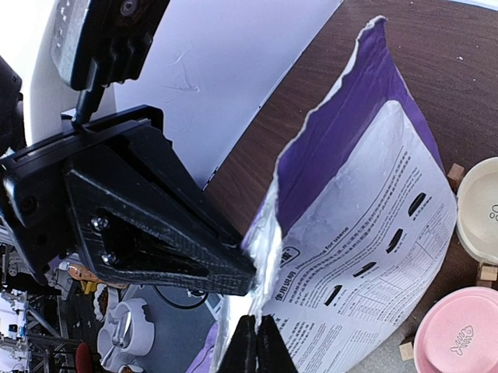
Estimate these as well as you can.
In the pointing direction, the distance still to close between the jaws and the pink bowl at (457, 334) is 5.8 centimeters.
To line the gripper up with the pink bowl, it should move 23.4 centimeters right and 15.5 centimeters down.
